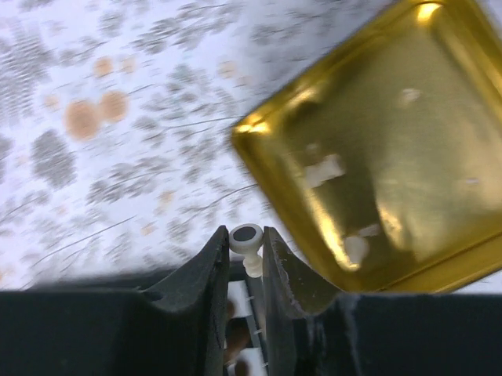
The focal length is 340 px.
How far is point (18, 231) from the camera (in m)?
0.387
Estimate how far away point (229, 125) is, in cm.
29.3
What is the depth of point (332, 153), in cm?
26.8
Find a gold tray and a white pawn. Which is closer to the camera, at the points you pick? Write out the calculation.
Gold tray: pixel (418, 107), depth ≈ 24.4 cm
White pawn: pixel (247, 233), depth ≈ 14.7 cm
Compare the depths: 14.7 < 24.4
Closer: white pawn
